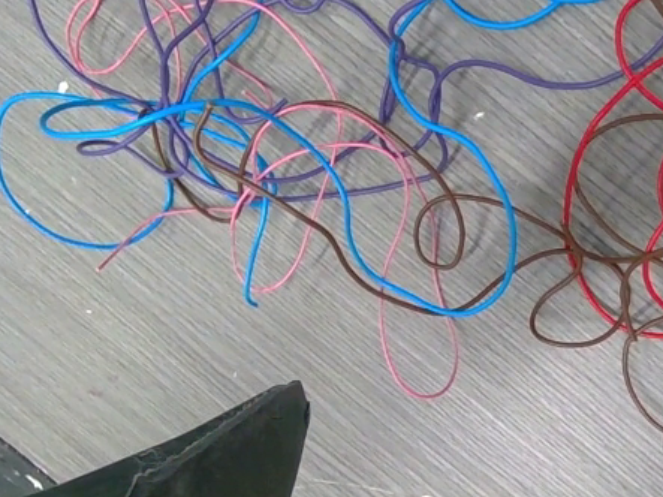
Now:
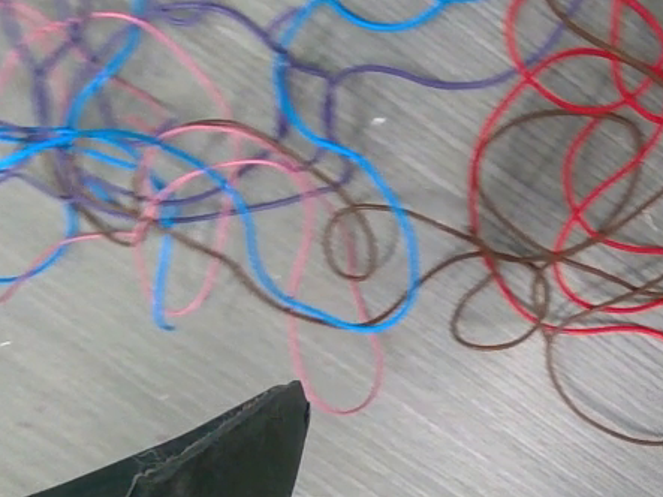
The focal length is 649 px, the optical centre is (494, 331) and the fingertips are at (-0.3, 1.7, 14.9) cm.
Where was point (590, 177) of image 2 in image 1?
out of view
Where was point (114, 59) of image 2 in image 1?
[232, 43]
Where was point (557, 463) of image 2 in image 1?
[620, 470]
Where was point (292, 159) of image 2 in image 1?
[395, 144]
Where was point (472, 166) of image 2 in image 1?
[568, 164]
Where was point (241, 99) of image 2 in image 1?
[348, 87]
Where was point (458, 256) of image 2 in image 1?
[543, 253]
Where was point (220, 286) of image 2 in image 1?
[304, 268]
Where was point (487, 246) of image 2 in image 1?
[575, 242]
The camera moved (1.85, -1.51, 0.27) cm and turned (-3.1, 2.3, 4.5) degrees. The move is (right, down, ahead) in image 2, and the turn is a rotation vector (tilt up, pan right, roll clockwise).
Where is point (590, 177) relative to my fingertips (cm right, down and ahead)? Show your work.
Match in image 1: out of view, so can't triangulate
Depth ≈ 21.2 cm
Right of the camera = (x - centre x) · depth / focal length = (590 - 494) · 21.2 / 649 = 3.1 cm
Down from the camera = (y - centre y) · depth / focal length = (177 - 331) · 21.2 / 649 = -5.0 cm
Offset = (right, down, depth) - fingertips = (3.1, -5.0, 21.2) - (-0.3, 1.7, 14.9) = (3.4, -6.7, 6.3) cm
Between the fingers? no
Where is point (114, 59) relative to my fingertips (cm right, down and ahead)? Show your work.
Match in image 1: (232, 43)
Lens distortion: small
With the camera's turn undone = (232, 43) rotated by (3.1, -2.3, -4.5) degrees = (170, 18)
Parallax in x = 170 - 114 = 56 px
Pixels from centre = 170 - 494 = -324 px
Depth = (focal length · move right - pixels from centre · move ahead) / parallax = (649 · 1.85 - (-324) · 0.27) / 56 = (1200.65 - (-87.48)) / 56 = 1288.13 / 56 = 23.0 cm
Right of the camera ≈ -13.6 cm
Down from the camera ≈ -9.8 cm
Offset = (right, down, depth) - fingertips = (-13.6, -9.8, 23.0) - (-0.3, 1.7, 14.9) = (-13.3, -11.5, 8.1) cm
Between the fingers? no
